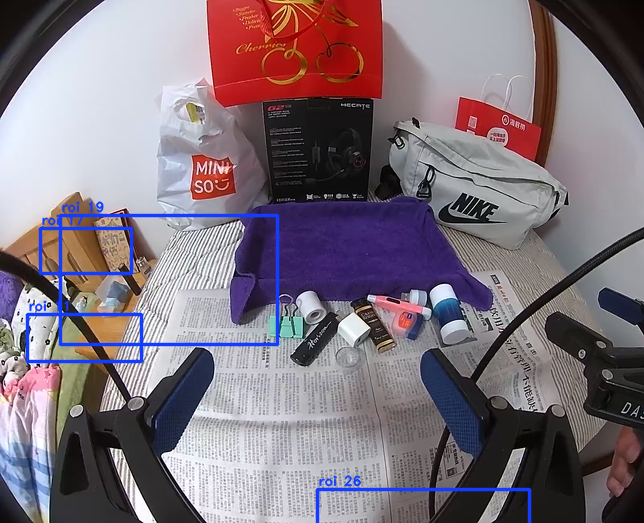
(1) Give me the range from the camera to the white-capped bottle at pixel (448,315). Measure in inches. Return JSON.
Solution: {"value_in": 10.7}
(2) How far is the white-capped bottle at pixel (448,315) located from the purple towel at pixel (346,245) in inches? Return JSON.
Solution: {"value_in": 8.2}
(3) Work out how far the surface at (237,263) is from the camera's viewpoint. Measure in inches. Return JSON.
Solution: {"value_in": 13.4}
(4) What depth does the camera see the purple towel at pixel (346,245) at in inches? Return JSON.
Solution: {"value_in": 16.3}
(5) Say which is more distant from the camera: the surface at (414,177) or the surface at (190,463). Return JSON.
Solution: {"value": "surface at (414,177)"}
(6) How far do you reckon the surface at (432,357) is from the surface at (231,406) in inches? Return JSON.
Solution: {"value_in": 8.8}
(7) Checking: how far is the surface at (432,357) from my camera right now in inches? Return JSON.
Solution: {"value_in": 3.8}
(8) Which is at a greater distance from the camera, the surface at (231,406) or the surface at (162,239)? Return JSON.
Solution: {"value": "surface at (162,239)"}
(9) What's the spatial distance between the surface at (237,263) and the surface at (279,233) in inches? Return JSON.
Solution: {"value_in": 5.1}
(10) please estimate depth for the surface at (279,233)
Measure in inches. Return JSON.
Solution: {"value_in": 17.6}
